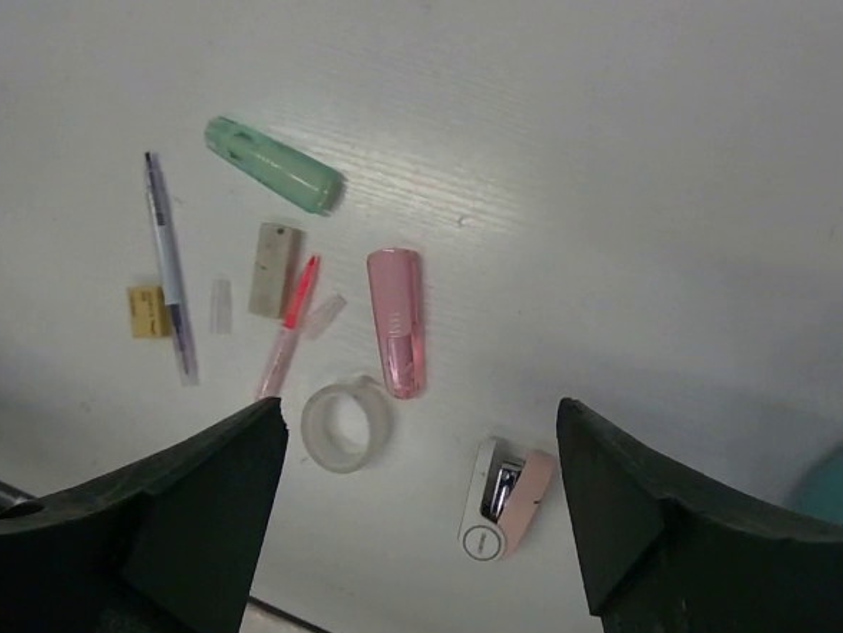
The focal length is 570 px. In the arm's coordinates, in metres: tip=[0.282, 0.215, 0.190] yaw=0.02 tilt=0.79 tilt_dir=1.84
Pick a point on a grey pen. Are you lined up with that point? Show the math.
Grey pen: pixel (159, 207)
Where the gripper would land, going straight down: (508, 343)
Gap right in the picture ≈ -0.213 m
Gap up in the picture ≈ 0.079 m
Picture right, in the arm's axes = (cos(yaw), sin(yaw)) = (cos(0.02), sin(0.02)) = (1.000, 0.020)
Picture up, in the arm's axes = (-sin(yaw), cos(yaw)) = (-0.020, 1.000)
Move = gap right × picture right + gap up × picture up = -0.213 × (1.000, 0.020) + 0.079 × (-0.020, 1.000) = (-0.215, 0.075) m
New position = tip + move = (0.282, 0.215) + (-0.215, 0.075) = (0.067, 0.290) m
Distance to move = √((-0.215)² + 0.075²) = 0.228 m
Lined up (within 0.02 m)? 0.228 ≥ 0.02, so no
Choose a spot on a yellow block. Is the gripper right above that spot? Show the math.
Yellow block: pixel (149, 322)
Where the gripper would land, going straight down: (508, 343)
Gap right in the picture ≈ -0.222 m
Gap up in the picture ≈ 0.008 m
Picture right, in the arm's axes = (cos(yaw), sin(yaw)) = (cos(0.02), sin(0.02)) = (1.000, 0.020)
Picture up, in the arm's axes = (-sin(yaw), cos(yaw)) = (-0.020, 1.000)
Move = gap right × picture right + gap up × picture up = -0.222 × (1.000, 0.020) + 0.008 × (-0.020, 1.000) = (-0.222, 0.004) m
New position = tip + move = (0.282, 0.215) + (-0.222, 0.004) = (0.060, 0.219) m
Distance to move = √((-0.222)² + 0.004²) = 0.222 m
Lined up (within 0.02 m)? 0.222 ≥ 0.02, so no
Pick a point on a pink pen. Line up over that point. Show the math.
Pink pen: pixel (394, 276)
Where the gripper would land, going straight down: (508, 343)
Gap right in the picture ≈ -0.060 m
Gap up in the picture ≈ 0.036 m
Picture right, in the arm's axes = (cos(yaw), sin(yaw)) = (cos(0.02), sin(0.02)) = (1.000, 0.020)
Picture up, in the arm's axes = (-sin(yaw), cos(yaw)) = (-0.020, 1.000)
Move = gap right × picture right + gap up × picture up = -0.060 × (1.000, 0.020) + 0.036 × (-0.020, 1.000) = (-0.061, 0.035) m
New position = tip + move = (0.282, 0.215) + (-0.061, 0.035) = (0.221, 0.250) m
Distance to move = √((-0.061)² + 0.035²) = 0.070 m
Lined up before moving (within 0.02 m)? 0.070 ≥ 0.02, so no
